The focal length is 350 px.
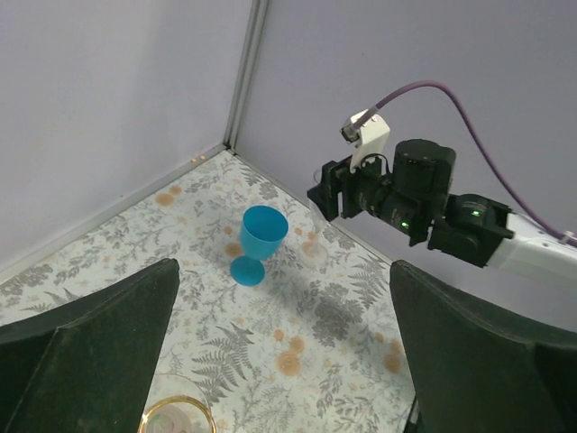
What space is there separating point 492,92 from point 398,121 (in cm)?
18.2

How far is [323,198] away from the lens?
1.825 feet

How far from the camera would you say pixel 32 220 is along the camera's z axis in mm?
607

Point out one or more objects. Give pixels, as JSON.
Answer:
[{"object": "gold-rimmed glass", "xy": [176, 417]}]

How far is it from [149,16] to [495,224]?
0.597m

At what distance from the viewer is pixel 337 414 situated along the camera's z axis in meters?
0.618

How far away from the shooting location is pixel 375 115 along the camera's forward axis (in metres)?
0.470

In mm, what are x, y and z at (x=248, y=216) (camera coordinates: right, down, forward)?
(-78, -8, 639)

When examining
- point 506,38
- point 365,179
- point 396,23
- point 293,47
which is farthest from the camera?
point 293,47

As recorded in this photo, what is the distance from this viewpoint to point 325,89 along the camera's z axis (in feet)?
2.621

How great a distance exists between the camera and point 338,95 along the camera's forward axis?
0.791 meters

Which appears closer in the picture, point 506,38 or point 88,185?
point 506,38

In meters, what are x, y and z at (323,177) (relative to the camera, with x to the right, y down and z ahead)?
(0.047, -0.064, 0.516)

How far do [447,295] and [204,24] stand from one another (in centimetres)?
73.2

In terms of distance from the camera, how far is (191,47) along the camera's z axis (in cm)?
68.3

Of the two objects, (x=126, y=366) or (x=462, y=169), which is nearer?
(x=126, y=366)

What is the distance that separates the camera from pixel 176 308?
655 mm

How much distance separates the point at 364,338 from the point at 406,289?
65.2 cm
